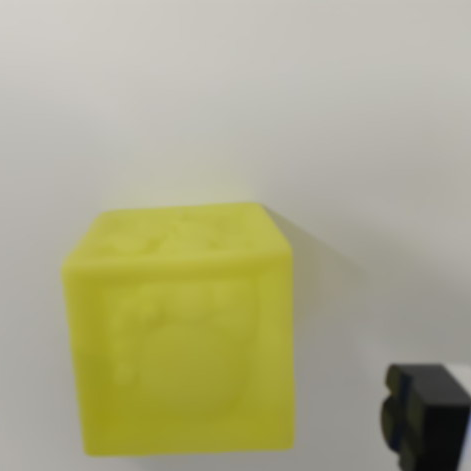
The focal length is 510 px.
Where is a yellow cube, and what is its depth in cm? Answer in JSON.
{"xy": [178, 290], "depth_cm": 11.6}
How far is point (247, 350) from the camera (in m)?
0.121
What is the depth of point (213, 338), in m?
0.120
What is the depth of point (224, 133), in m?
0.155
